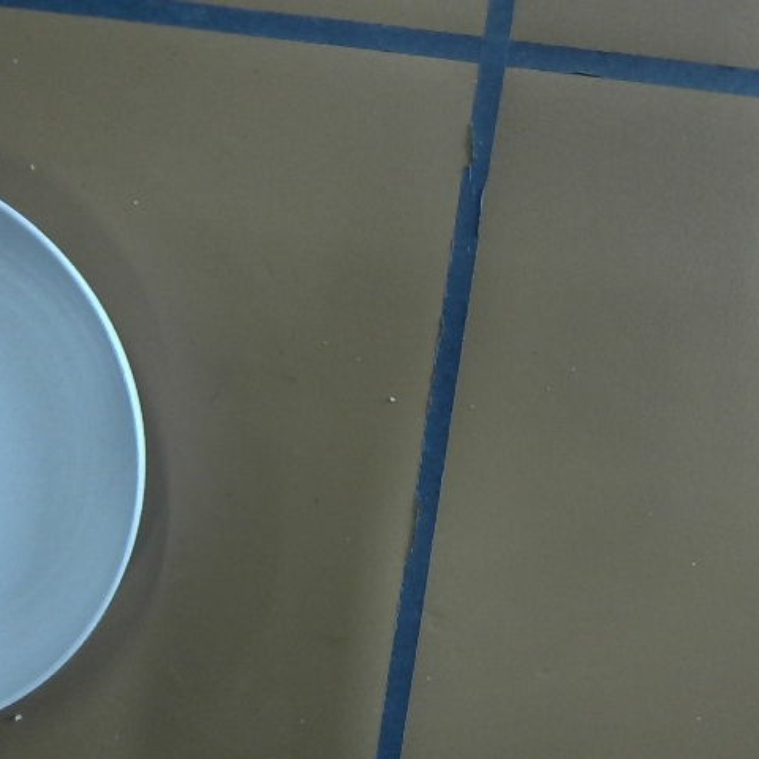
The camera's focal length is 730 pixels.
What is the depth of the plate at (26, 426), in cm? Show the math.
Actual span ≈ 18.2 cm
Edges: (26, 222), (26, 693)
Apparent span = 693 − 222 = 471 px
Distance from the camera = focal length × actual span ÷ apparent span = 730 × 18.2 ÷ 471 = 28.2 cm
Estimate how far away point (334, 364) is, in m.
0.296
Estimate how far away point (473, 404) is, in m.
0.294
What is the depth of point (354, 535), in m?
0.300
